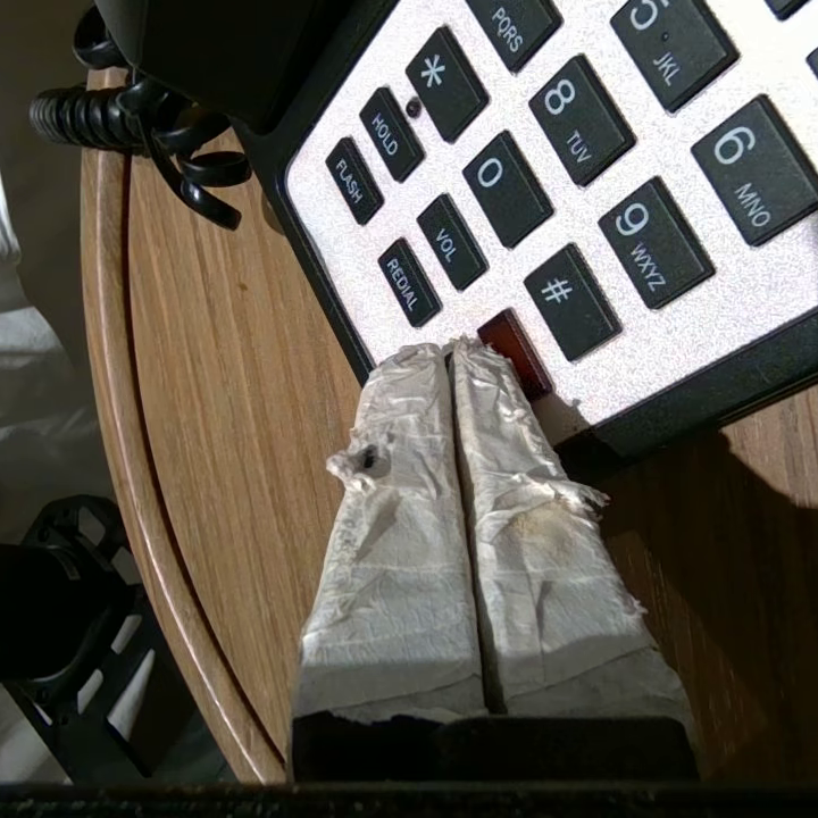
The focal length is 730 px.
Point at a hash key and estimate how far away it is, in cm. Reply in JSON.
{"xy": [569, 302], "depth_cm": 10.6}
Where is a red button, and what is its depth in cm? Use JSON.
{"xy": [514, 347], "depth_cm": 11.6}
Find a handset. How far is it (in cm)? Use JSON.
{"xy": [199, 46], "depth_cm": 12.7}
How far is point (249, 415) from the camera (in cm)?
22.1
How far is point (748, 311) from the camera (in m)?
0.090
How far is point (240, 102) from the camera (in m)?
0.139
